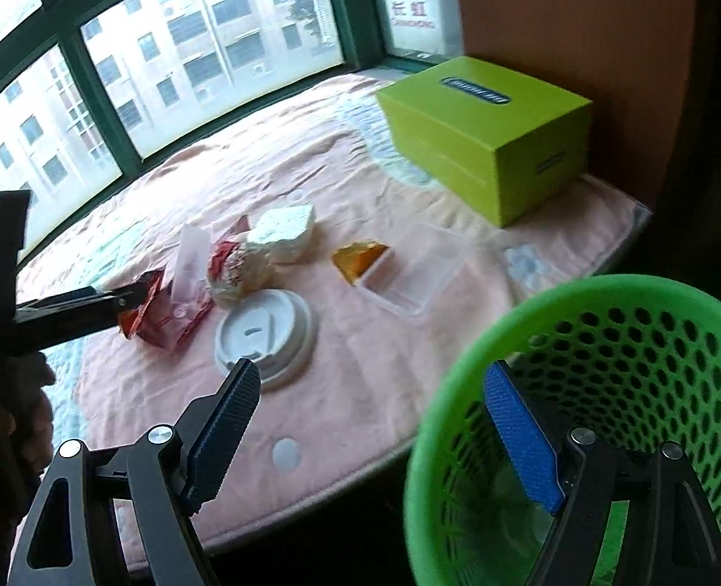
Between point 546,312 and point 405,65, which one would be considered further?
point 405,65

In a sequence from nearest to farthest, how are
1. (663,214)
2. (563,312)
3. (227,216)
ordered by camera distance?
(563,312) < (663,214) < (227,216)

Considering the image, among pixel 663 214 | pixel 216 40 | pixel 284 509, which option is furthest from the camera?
pixel 216 40

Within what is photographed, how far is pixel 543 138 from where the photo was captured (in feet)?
0.79

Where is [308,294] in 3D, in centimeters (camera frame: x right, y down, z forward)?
(-4.5, 0.1, 29.9)

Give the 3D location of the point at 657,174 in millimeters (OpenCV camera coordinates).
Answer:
(292, -112, 232)

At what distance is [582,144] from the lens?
0.873 ft

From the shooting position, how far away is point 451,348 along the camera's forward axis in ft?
0.77

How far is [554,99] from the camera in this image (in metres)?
0.25

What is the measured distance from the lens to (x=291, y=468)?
207mm

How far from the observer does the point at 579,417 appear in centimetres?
29.3

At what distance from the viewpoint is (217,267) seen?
0.28 metres

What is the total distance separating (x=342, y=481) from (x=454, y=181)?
281 mm

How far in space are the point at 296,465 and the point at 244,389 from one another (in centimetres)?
13.4

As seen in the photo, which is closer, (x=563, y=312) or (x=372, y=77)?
(x=563, y=312)

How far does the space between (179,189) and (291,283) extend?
1.171 ft

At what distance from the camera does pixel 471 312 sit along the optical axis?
0.25 m

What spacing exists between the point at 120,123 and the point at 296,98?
1.323ft

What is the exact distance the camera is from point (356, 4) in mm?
603

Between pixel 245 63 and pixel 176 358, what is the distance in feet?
2.24

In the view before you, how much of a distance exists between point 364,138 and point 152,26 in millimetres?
550

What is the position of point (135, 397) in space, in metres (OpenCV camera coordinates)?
(-0.214, 0.102, 0.269)

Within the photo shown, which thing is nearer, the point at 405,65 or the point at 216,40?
the point at 216,40
